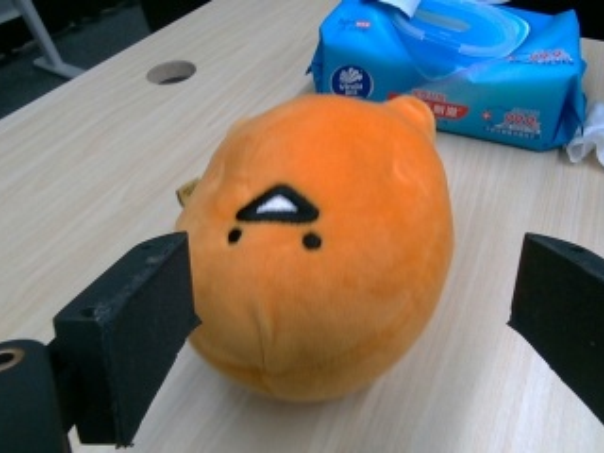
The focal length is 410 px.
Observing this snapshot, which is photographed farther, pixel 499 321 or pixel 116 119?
pixel 116 119

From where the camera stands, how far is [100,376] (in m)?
0.064

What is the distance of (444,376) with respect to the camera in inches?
7.79

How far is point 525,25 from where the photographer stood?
1.062 ft

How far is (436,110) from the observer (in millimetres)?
308

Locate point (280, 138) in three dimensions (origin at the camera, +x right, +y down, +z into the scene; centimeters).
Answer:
(-0.8, -3.4, 16.1)

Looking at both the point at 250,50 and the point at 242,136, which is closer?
the point at 242,136

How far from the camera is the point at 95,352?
6.3 centimetres

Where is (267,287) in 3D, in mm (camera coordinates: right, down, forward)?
(-11, 20, 134)

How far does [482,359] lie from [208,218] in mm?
151

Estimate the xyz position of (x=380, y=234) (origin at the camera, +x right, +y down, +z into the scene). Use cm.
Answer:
(2.8, 0.3, 14.3)

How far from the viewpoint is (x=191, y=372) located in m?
0.208

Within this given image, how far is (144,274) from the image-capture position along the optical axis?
0.250ft

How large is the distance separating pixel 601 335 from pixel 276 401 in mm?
154

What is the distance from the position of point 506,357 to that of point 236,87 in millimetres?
319

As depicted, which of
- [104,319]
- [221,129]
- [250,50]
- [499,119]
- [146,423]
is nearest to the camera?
[104,319]

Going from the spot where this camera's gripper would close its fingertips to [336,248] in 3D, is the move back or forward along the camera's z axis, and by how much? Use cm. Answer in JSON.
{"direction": "forward", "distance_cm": 3.2}

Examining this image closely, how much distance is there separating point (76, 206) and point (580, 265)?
30.5 centimetres

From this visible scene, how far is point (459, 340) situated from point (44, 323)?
22.6 cm

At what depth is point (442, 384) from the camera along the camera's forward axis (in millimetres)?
196

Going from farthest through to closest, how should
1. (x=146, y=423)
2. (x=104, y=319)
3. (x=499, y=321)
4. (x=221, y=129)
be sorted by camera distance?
(x=221, y=129), (x=499, y=321), (x=146, y=423), (x=104, y=319)

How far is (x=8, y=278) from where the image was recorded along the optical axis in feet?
0.834

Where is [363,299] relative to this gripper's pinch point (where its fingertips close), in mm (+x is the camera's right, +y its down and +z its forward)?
(12, 29, 30)

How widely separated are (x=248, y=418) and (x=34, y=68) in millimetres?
2292

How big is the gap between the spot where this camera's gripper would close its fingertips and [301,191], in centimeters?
4.4

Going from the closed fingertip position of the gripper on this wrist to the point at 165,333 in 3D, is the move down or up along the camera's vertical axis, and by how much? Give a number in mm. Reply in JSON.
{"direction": "down", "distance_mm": 26}

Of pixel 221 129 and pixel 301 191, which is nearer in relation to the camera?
pixel 301 191
